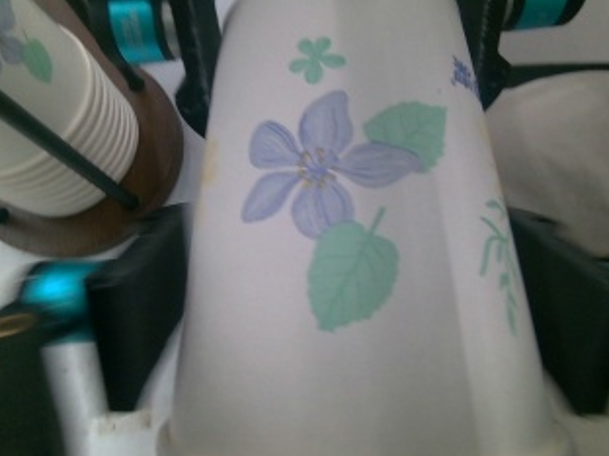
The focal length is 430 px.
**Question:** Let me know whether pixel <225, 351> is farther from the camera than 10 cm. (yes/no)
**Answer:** No

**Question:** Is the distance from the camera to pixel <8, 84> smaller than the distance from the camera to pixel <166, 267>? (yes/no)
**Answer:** No

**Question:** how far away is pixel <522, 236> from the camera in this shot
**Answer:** 7.9 cm

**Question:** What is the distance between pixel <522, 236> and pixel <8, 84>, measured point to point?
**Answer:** 15.0 cm

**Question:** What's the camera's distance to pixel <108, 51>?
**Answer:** 9.1 cm

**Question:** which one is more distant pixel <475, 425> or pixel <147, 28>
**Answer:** Pixel <147, 28>

